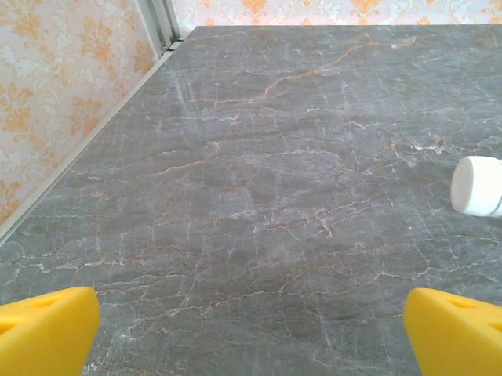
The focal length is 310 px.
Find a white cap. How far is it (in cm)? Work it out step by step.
Position in the image: (477, 186)
Endpoints: (476, 156), (476, 215)
Size in the image = 215 − 156 = 59 px
Physical size ≈ 3.2 cm
Depth = focal length × physical size / size in the image = 310 × 3.2 / 59 = 16.8 cm
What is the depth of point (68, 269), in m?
0.21
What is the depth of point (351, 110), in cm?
27.5
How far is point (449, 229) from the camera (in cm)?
18.8
